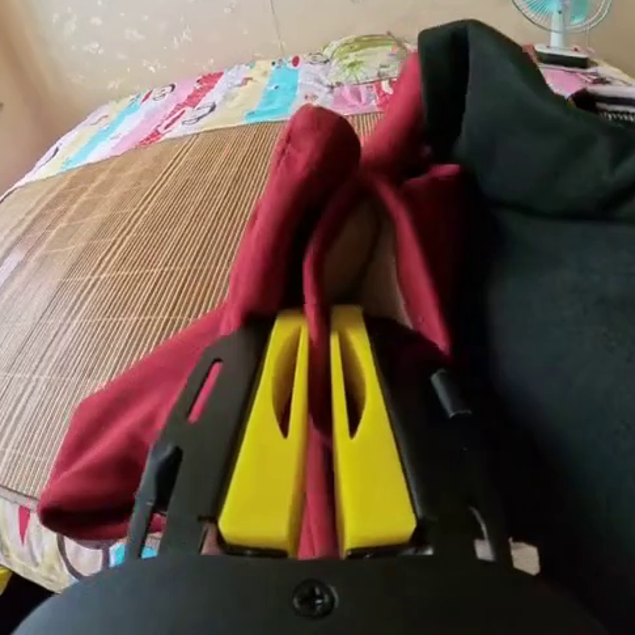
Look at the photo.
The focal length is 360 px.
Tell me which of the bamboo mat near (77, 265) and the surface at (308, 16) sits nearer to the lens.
bamboo mat near (77, 265)
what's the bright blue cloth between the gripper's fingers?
the cloth between the fingers is actually dark red, not blue, and it looks like a piece of clothing.
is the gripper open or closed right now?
nearly closed, pinching some fabric
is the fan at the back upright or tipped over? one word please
upright
